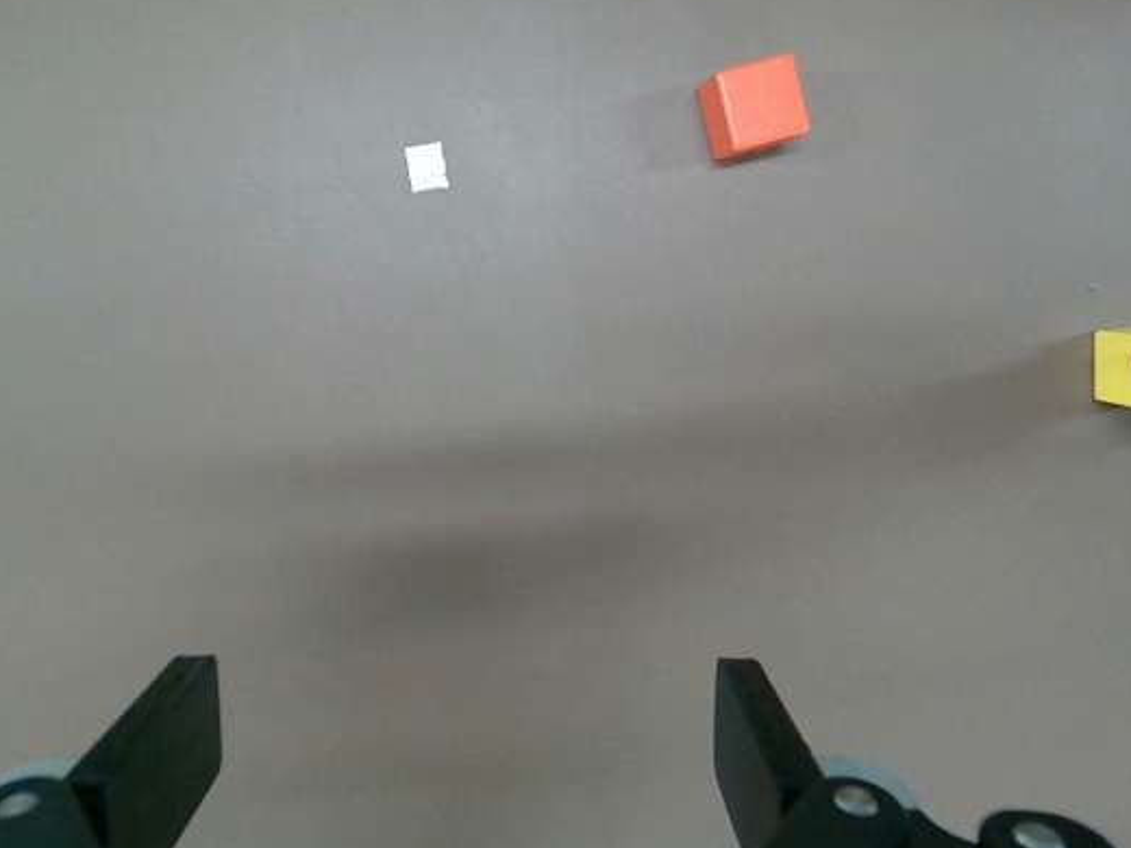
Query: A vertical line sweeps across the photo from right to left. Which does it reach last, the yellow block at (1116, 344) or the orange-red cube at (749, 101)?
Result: The orange-red cube
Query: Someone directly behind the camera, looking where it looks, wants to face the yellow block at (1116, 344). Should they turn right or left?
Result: Right
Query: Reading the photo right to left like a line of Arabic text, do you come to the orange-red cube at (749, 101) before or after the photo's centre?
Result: Before
